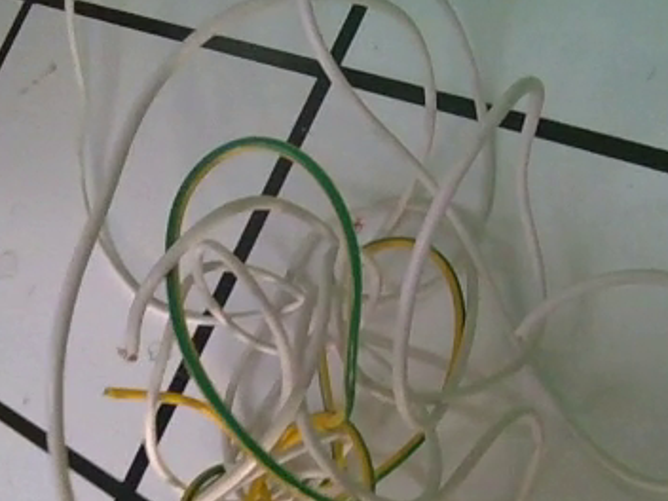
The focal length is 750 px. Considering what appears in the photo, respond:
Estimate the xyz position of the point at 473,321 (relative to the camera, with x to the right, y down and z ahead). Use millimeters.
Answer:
(25, 13, 134)

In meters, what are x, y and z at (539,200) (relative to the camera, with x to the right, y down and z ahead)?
(0.038, -0.009, 0.139)

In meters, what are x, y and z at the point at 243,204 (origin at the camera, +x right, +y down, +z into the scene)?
(-0.019, -0.009, 0.156)

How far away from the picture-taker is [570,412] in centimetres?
12.5

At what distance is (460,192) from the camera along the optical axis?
146 mm

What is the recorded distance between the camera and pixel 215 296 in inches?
6.26

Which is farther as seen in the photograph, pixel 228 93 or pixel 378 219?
pixel 228 93

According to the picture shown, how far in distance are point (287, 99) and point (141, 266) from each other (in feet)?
0.162

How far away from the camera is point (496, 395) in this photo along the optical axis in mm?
131

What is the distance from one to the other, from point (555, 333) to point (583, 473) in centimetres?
2.4

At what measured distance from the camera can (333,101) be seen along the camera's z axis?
163 millimetres

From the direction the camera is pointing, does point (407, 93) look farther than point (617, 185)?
Yes

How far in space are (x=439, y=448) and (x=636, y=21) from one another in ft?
0.282

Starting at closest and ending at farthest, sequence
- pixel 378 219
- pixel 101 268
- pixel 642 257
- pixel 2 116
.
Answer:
pixel 642 257
pixel 378 219
pixel 101 268
pixel 2 116

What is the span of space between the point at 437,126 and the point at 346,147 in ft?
0.063

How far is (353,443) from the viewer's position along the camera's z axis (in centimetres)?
13.1

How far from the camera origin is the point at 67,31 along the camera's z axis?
0.202 metres

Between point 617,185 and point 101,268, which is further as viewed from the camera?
point 101,268

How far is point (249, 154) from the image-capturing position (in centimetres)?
16.7

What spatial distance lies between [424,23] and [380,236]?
47mm

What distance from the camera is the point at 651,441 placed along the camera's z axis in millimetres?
119

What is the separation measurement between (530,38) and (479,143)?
0.023 metres

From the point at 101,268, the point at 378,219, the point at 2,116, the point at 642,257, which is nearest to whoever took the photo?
the point at 642,257
